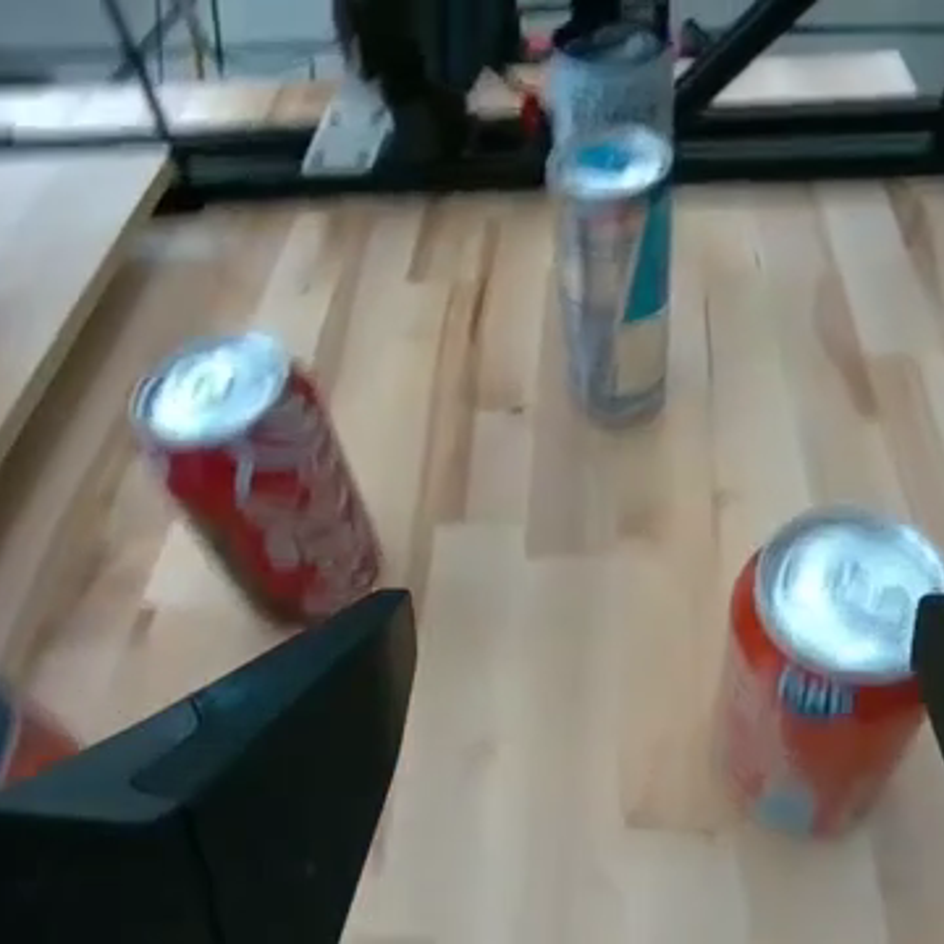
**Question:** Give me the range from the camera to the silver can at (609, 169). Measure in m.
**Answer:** 0.35

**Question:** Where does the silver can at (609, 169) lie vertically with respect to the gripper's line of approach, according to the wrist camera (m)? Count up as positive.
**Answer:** 0.06

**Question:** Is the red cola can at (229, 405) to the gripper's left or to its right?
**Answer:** left

